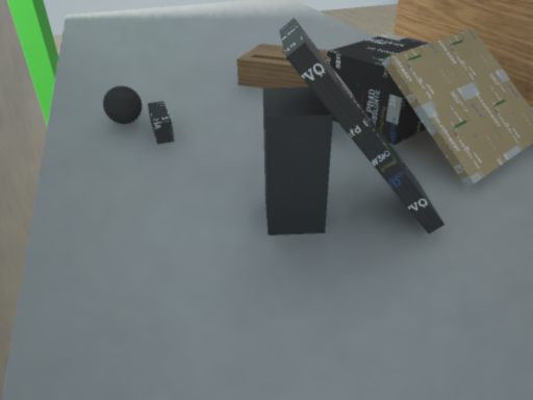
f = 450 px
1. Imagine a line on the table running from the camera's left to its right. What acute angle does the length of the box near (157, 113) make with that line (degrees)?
72°
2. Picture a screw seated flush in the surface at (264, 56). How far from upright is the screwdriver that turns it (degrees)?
1°
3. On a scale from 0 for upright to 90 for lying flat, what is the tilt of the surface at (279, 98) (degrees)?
90°
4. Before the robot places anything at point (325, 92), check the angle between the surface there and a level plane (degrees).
90°
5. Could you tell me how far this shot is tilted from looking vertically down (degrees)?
56°
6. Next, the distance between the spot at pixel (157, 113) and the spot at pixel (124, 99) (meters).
0.043 m
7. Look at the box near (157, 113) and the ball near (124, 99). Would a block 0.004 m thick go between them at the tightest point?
yes
